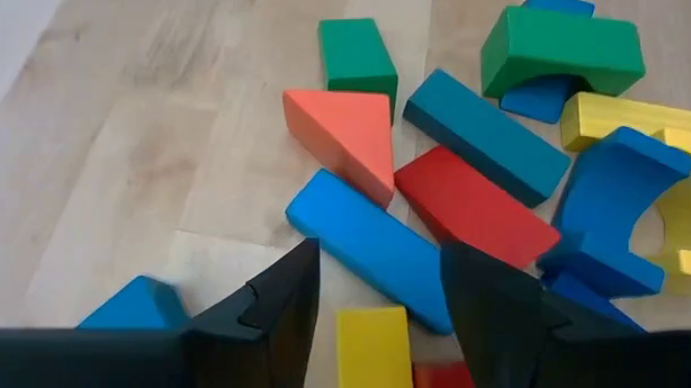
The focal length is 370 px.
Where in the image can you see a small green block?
[360, 56]

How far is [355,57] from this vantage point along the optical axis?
162mm

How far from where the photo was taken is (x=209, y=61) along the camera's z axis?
0.580ft

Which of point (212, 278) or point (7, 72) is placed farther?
point (7, 72)

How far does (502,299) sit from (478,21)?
0.176m

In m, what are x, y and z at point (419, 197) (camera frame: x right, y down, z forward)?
(0.030, 0.001, 0.149)

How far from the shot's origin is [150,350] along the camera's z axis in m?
0.035

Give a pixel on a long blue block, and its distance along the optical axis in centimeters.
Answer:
(370, 250), 13.4 centimeters

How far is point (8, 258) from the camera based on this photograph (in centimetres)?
13.8

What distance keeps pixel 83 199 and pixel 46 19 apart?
0.332 feet

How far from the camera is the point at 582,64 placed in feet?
0.506

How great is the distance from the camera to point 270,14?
19.0 cm

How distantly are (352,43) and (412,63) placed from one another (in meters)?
0.034

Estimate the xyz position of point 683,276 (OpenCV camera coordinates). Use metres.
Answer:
(0.120, 0.029, 0.128)

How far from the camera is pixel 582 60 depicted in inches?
6.09

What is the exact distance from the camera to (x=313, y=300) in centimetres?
9.2

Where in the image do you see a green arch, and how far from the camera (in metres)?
(561, 48), 0.156 metres

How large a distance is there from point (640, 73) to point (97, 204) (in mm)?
235

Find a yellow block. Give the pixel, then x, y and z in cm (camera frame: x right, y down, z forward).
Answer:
(375, 351), at (1.0, 5.3, 12.1)

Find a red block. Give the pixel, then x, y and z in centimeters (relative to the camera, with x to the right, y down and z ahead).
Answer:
(476, 208), at (5.1, 0.6, 14.3)

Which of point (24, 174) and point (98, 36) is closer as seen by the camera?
point (24, 174)

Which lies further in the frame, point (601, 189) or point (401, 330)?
point (601, 189)

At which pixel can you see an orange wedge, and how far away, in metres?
(343, 125), 0.137 metres
